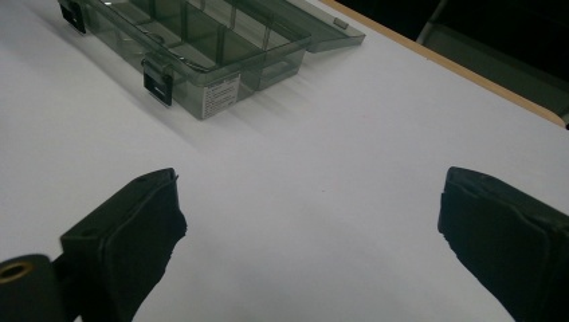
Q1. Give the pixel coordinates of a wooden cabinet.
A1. Not in the image.

